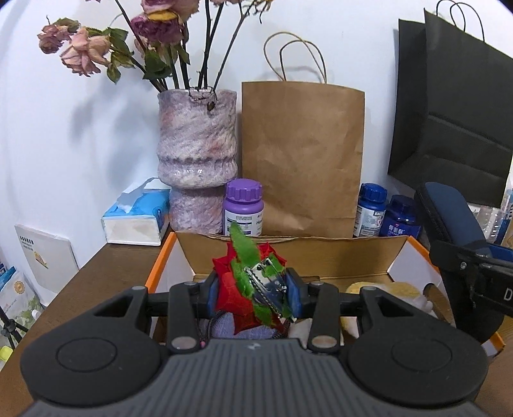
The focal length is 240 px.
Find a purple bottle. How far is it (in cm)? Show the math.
Pixel: (244, 208)
Edges: (223, 206), (263, 207)
Span in pixels = sqrt((263 - 223)**2 + (207 - 206)**2) = 40 px
Actual span ~ 6.0 cm
Distance from the camera = focal length * actual span / span in pixels = 240 * 6.0 / 40 = 36.0 cm
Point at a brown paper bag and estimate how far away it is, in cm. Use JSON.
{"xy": [301, 154], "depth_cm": 36.0}
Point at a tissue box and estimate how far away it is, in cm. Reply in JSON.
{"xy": [138, 215], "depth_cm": 34.2}
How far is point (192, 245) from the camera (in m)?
0.283
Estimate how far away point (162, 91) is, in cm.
31.3
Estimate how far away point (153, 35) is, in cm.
20.0
